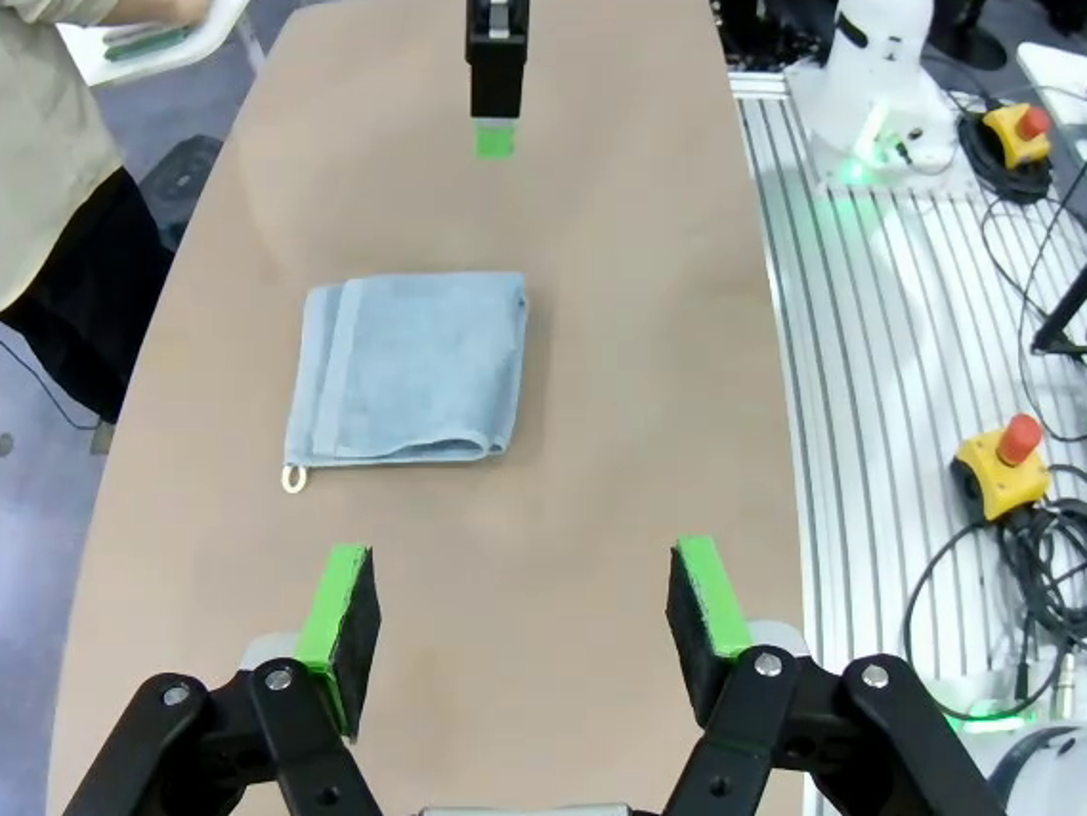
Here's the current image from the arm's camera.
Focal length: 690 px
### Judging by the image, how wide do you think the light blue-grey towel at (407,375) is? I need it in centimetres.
19.2 centimetres.

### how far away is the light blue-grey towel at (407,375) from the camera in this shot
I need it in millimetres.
566 millimetres.

